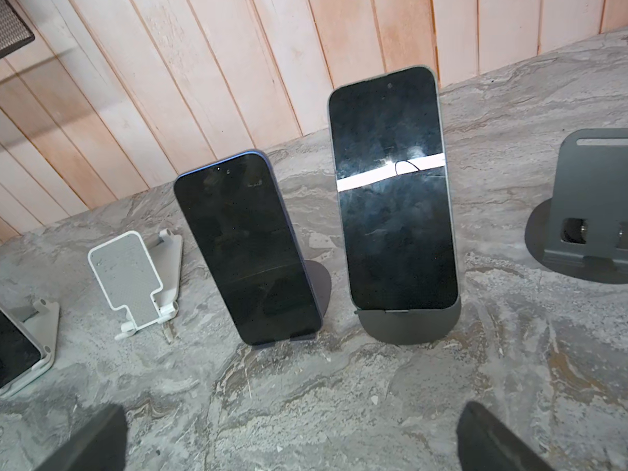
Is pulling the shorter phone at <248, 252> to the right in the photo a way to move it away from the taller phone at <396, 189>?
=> no
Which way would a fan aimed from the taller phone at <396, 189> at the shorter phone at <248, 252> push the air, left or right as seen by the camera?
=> left
